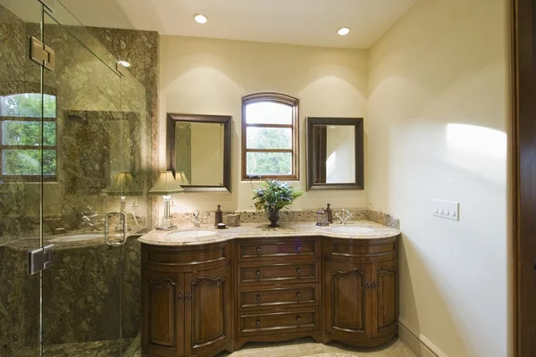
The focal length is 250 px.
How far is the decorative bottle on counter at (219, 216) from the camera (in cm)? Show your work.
Edges: (218, 204), (217, 225)
Physical size ≈ 20.0 cm
Size in the image = √((218 − 217)² + (225 − 204)²) = 21 px
Distance = focal length × physical size / size in the image = 250 × 20.0 / 21 = 238.1 cm
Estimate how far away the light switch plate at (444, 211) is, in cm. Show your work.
Edges: (433, 210), (459, 210)
Physical size ≈ 17.8 cm
Size in the image = 459 − 433 = 26 px
Distance = focal length × physical size / size in the image = 250 × 17.8 / 26 = 171.2 cm
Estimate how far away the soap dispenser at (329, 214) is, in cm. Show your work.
Edges: (327, 203), (331, 223)
Physical size ≈ 20.3 cm
Size in the image = √((331 − 327)² + (223 − 203)²) = 20 px
Distance = focal length × physical size / size in the image = 250 × 20.3 / 20 = 253.8 cm
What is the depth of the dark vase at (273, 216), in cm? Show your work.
Edges: (273, 208), (273, 227)
Physical size ≈ 18.5 cm
Size in the image = 227 − 208 = 19 px
Distance = focal length × physical size / size in the image = 250 × 18.5 / 19 = 243.4 cm
